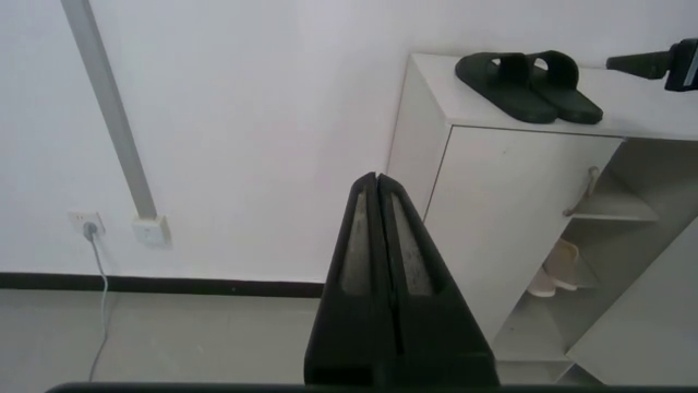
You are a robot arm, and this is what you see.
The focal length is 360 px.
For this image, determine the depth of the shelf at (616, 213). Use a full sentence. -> The depth of the shelf at (616, 213) is 51.9 centimetres.
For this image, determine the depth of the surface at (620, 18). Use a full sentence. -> The depth of the surface at (620, 18) is 50.3 centimetres.
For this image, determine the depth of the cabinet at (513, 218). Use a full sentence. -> The depth of the cabinet at (513, 218) is 42.4 centimetres.
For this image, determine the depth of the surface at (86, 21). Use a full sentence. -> The depth of the surface at (86, 21) is 46.8 centimetres.
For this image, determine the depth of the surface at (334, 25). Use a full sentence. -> The depth of the surface at (334, 25) is 48.7 centimetres.
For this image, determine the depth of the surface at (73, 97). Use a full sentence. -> The depth of the surface at (73, 97) is 53.1 centimetres.
